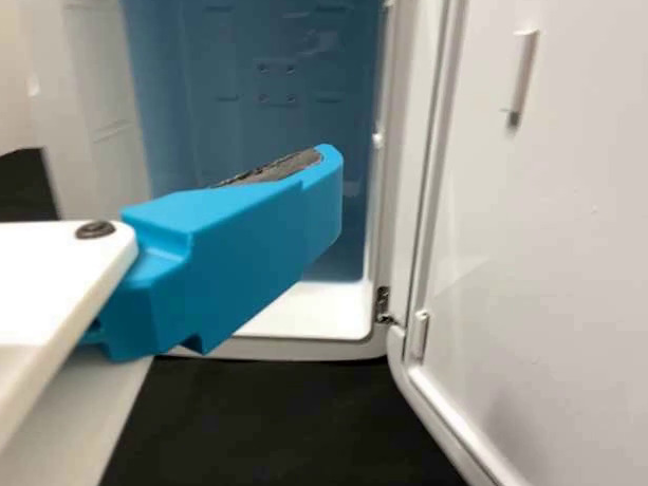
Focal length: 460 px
Give an estimate of the distance between the spot at (16, 190) and the spot at (604, 56). (in centimetres)
89.4
Am I right that the spot at (22, 220) is closer to the camera than the spot at (279, 377), or not?
no
Along the optical axis, what's the offset from the spot at (66, 181) to the spot at (332, 312) in centimetres?
8.1
What is the depth value of the spot at (604, 56) in centimetres?
17.6
For this image, determine the depth of the spot at (16, 190). (in centimetres)
80.1
How far off is the spot at (575, 266) from whoever took this picture in centimetres?
20.1
Estimate the distance that separates the spot at (22, 220) and the spot at (575, 266). (in centimetres)
73.4
Can you measure the spot at (279, 377) to the spot at (66, 181) in centimetres?
22.1
